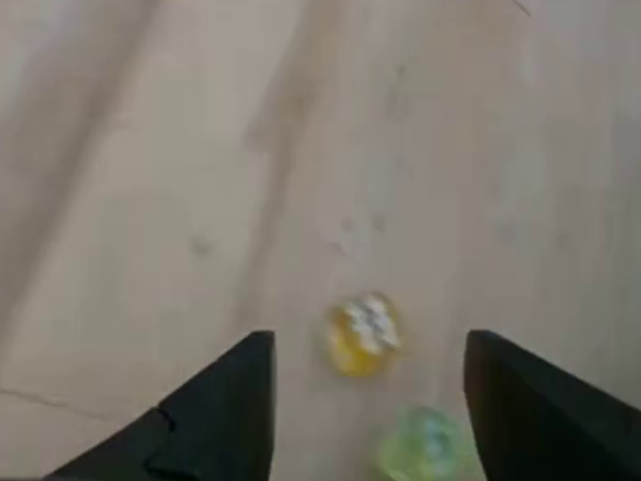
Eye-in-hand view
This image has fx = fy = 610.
| more distant: pixel [409, 364] or pixel [498, 159] | pixel [498, 159] |
| pixel [409, 364] → pixel [498, 159] length | 7.0 cm |
| pixel [107, 92] range from camera | 15.7 cm |
| range pixel [608, 237] to pixel [323, 168] | 8.4 cm |
| pixel [179, 23] range from camera | 17.3 cm |
| pixel [608, 237] z-depth | 17.3 cm |
